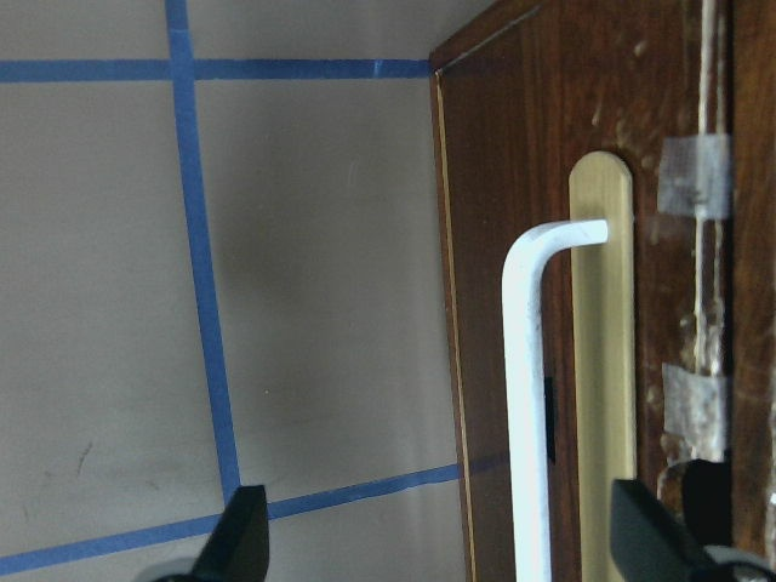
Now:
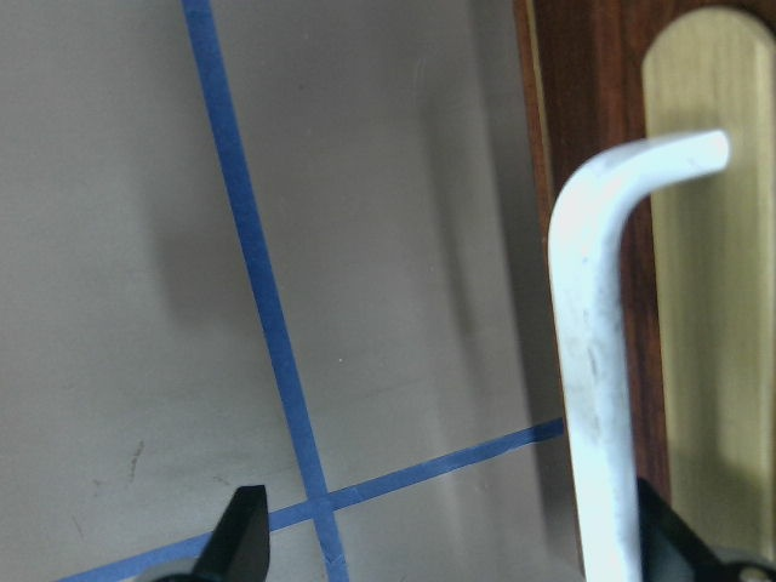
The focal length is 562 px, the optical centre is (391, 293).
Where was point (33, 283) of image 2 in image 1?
[23, 302]
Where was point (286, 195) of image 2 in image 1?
[236, 254]
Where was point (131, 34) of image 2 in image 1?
[130, 123]
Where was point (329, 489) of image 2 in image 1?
hidden
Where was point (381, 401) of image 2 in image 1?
[298, 432]
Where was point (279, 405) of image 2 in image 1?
[210, 425]
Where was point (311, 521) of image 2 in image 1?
hidden
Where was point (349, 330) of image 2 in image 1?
[277, 368]
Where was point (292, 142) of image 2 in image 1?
[246, 214]
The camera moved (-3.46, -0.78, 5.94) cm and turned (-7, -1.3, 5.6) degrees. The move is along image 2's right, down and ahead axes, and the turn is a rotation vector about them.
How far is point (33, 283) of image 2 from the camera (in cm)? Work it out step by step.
Match in image 1: (23, 302)
Lens distortion: small
With the camera's turn undone = (23, 302) rotated by (7, 1.3, -5.6) degrees = (40, 269)
Disparity in y = 269 - 283 = -14 px
Pixels from centre = 269 - 293 = -24 px
Depth = (focal length * move down - pixels from centre * move ahead) / disparity = (562 * (-0.78) - (-24) * 5.94) / (-14) = (-438.36 - (-142.56)) / (-14) = -295.8 / (-14) = 21.1 cm
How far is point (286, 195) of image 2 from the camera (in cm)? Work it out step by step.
Match in image 1: (236, 254)
Lens distortion: small
With the camera's turn undone = (236, 254) rotated by (7, 1.3, -5.6) degrees = (241, 200)
Disparity in x = 241 - 286 = -45 px
Pixels from centre = 241 - 391 = -150 px
Depth = (focal length * move right - pixels from centre * move ahead) / disparity = (562 * (-3.46) - (-150) * 5.94) / (-45) = (-1944.52 - (-891)) / (-45) = -1053.52 / (-45) = 23.4 cm
